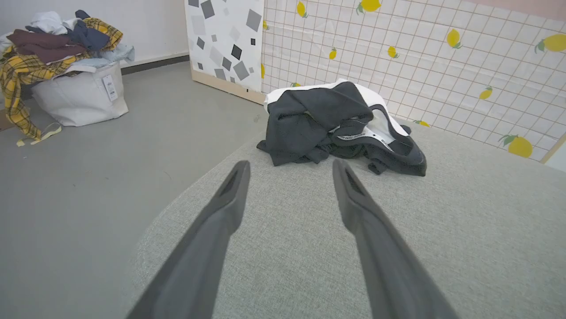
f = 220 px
Going straight from point <128, 243> to the laundry bag at <74, 95> covers 31.4 in.
The estimated distance from point <506, 166> to point <128, 199> is 38.4 in.
The z-distance from the camera to the laundry bag at <74, 95> is 37.1 in.
The straight-line distance between point <282, 62> and point <182, 134> is 24.2 in.
The estimated depth of point <128, 243> from the camera is 23.1 in.
